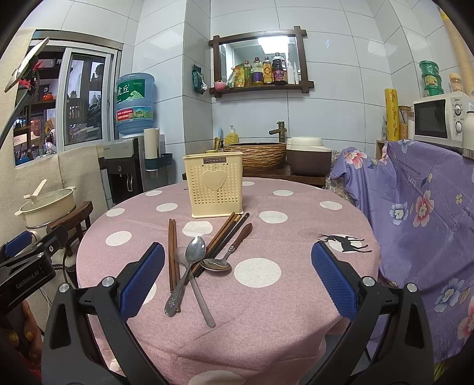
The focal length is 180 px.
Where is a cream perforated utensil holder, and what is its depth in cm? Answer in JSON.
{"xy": [213, 175], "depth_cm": 42.2}
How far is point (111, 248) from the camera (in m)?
0.30
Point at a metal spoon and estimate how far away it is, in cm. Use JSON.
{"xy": [196, 248], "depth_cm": 28.7}
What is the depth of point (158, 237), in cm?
35.7
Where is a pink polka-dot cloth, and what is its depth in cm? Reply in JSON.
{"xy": [274, 311], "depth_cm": 18.1}
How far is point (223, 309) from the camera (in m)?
0.19
